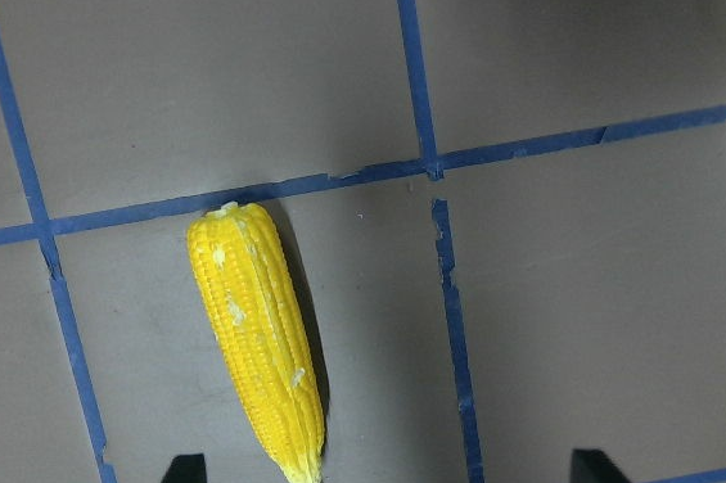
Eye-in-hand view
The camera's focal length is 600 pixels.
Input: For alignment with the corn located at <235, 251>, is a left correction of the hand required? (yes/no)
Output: Yes.
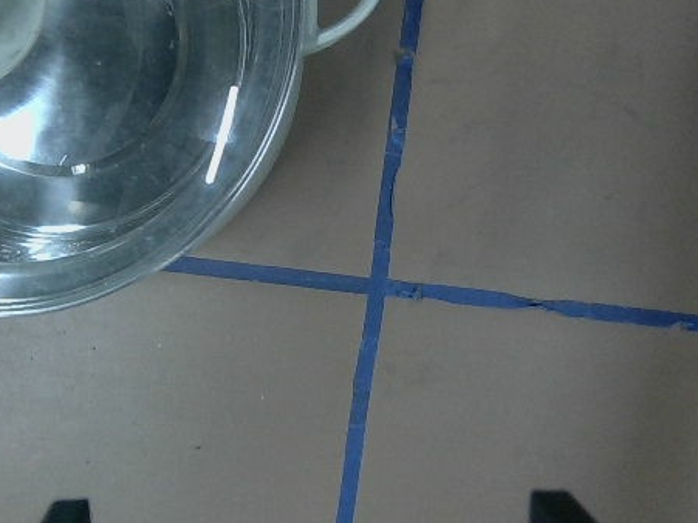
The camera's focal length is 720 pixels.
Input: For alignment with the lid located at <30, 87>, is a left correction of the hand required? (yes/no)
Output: Yes.
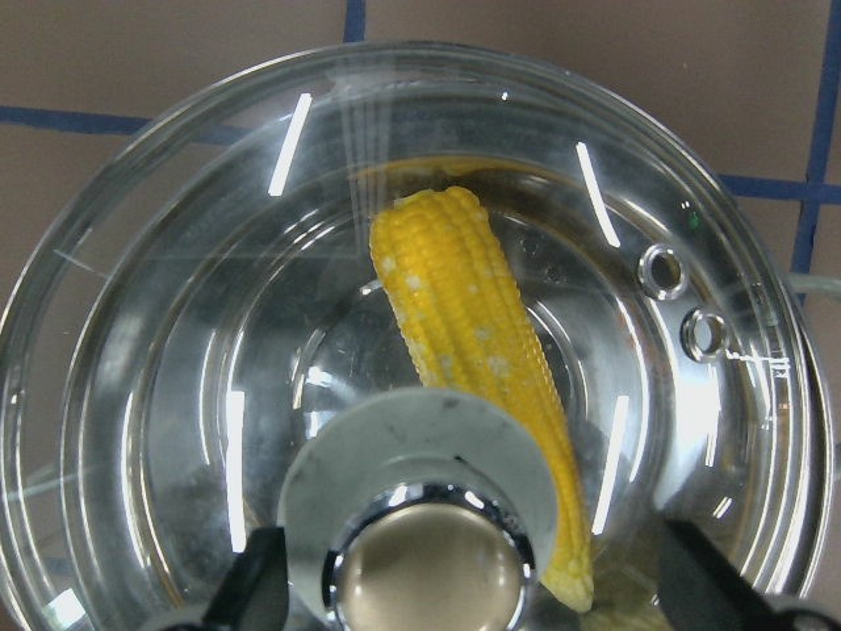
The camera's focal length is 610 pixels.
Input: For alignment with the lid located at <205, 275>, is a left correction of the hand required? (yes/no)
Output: Yes.
